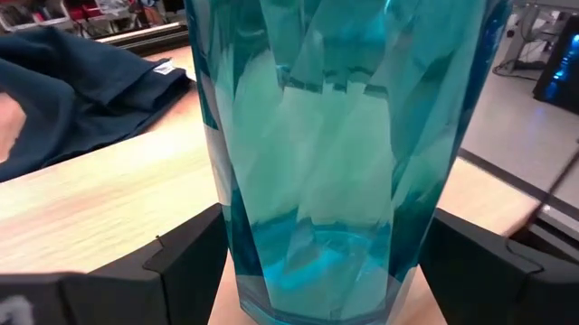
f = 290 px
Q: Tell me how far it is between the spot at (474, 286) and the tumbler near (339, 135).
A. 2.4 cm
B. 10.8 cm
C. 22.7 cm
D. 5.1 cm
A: D
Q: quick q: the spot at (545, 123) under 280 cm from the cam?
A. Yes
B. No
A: A
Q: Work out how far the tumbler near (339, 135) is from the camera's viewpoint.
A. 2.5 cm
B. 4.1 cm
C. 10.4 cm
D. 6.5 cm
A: D
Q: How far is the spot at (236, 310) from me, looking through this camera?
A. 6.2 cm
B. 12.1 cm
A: B
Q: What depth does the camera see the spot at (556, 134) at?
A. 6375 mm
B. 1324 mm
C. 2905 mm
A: B
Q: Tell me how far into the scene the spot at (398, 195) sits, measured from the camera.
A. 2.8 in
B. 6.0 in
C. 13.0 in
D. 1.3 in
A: A
